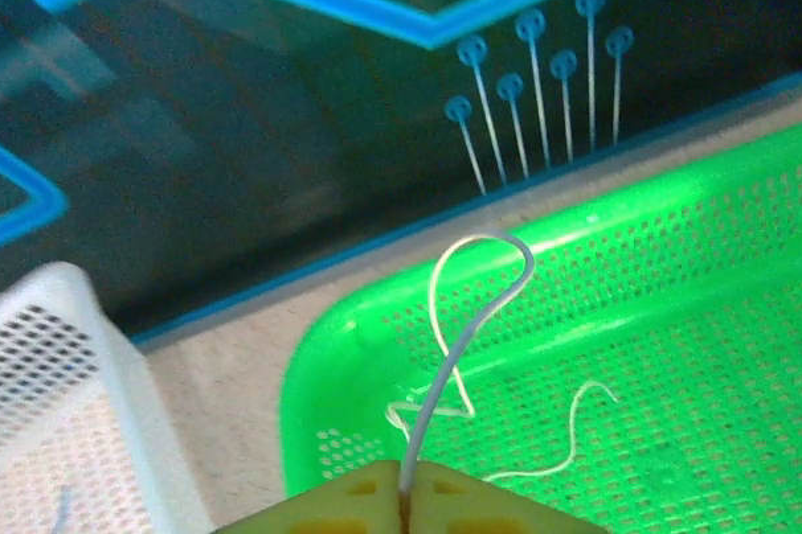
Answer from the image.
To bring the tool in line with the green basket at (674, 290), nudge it right.
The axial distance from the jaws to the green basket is 223 millimeters.
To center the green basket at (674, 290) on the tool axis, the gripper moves 170 millimeters right and 67 millimeters down.
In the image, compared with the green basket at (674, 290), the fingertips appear lower.
